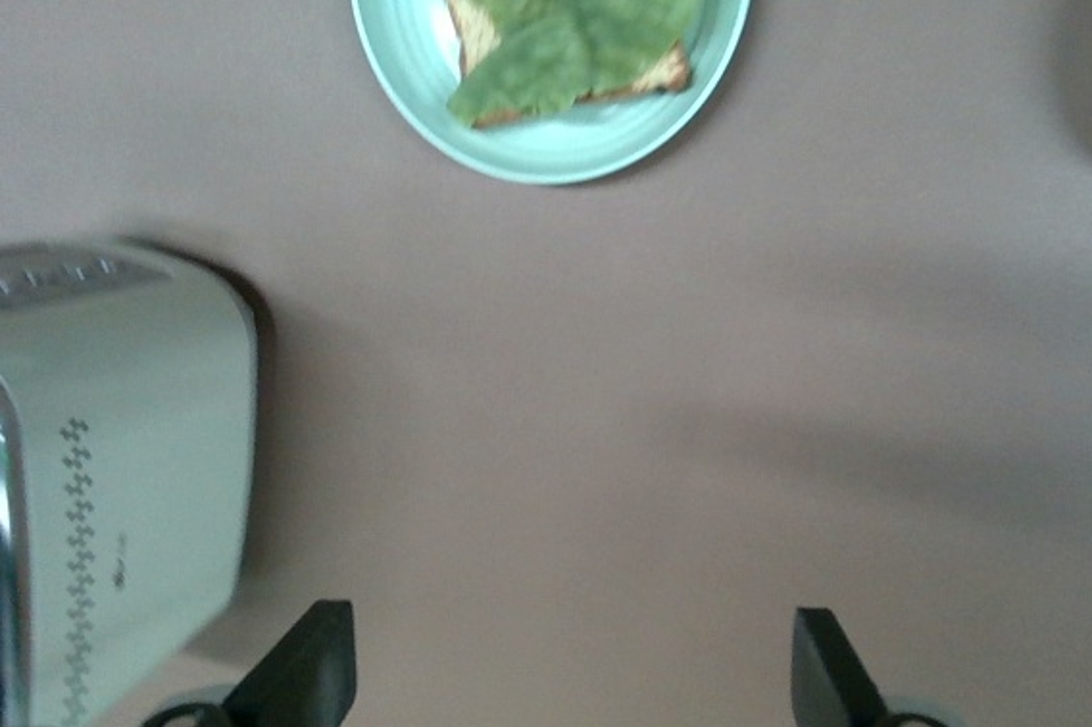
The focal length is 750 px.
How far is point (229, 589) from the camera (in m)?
0.486
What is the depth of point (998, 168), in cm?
36.8
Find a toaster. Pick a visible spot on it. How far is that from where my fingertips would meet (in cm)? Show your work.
Where the fingertips would meet: pixel (574, 647), depth ~ 16.4 cm
Toaster: pixel (125, 339), depth ~ 35.3 cm
Ahead = object depth - fingertip depth = 35.3 - 16.4 = 18.9 cm
Right of the fingertips ~ -22.6 cm
Down from the fingertips ~ -7.5 cm
Straight-line distance = sqrt(ahead**2 + right**2 + down**2) = sqrt(18.9**2 + (-22.6)**2 + (-7.5)**2) = 30.4 cm
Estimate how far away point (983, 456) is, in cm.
40.8
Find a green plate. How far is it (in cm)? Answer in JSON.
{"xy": [408, 35], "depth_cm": 38.8}
